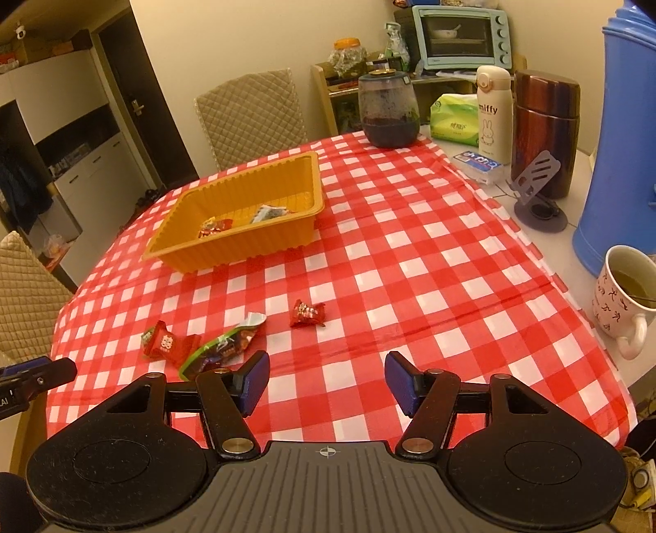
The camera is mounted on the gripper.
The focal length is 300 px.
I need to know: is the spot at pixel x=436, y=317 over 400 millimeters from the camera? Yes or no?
No
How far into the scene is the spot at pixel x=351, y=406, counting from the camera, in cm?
25.0 centimeters
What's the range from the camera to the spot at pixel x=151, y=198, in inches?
107.0 inches
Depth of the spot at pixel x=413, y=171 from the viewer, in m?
0.505 meters
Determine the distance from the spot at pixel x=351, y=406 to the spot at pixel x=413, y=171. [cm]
41.9 centimeters
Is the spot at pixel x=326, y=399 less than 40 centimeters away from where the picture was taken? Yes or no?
Yes
